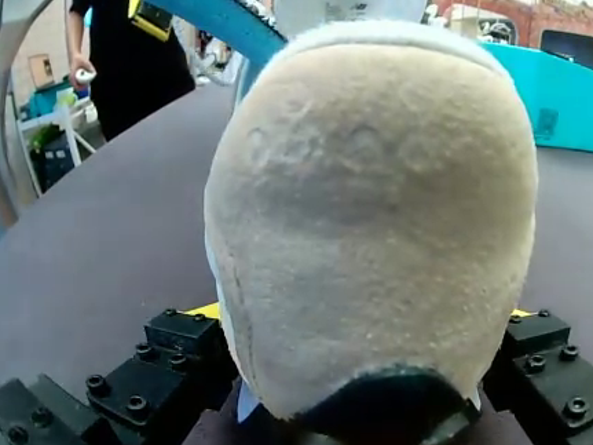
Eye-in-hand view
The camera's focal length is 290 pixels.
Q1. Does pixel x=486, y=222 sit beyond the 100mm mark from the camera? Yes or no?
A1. No.

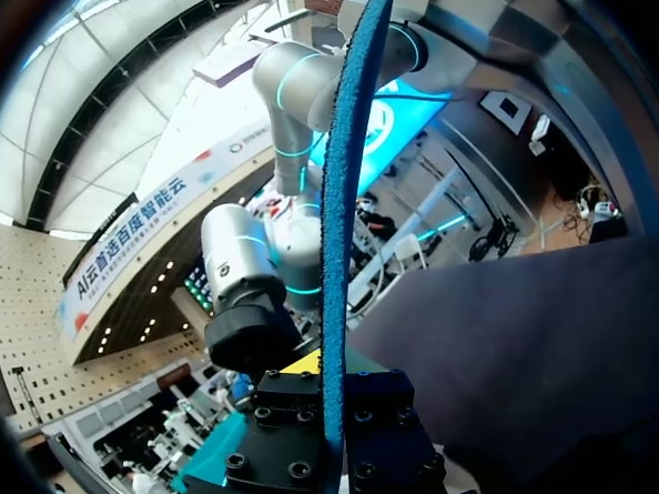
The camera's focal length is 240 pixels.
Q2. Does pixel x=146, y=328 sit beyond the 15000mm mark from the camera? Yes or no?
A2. No.

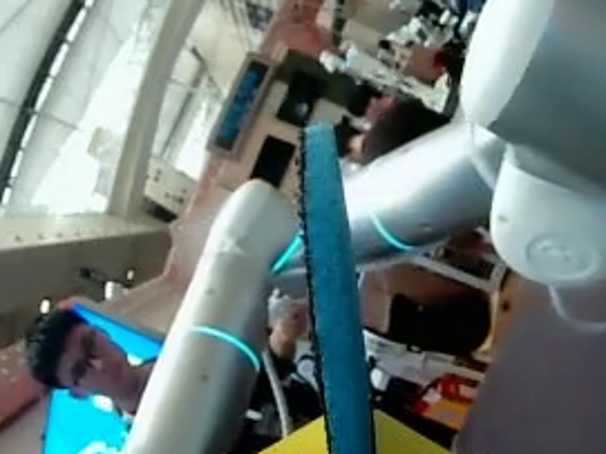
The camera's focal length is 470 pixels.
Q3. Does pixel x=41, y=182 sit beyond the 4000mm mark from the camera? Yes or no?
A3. Yes.

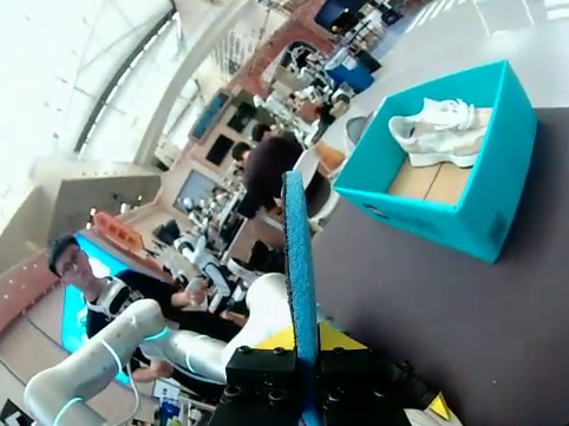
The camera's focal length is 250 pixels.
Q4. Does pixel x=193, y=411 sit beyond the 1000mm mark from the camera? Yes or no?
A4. Yes.

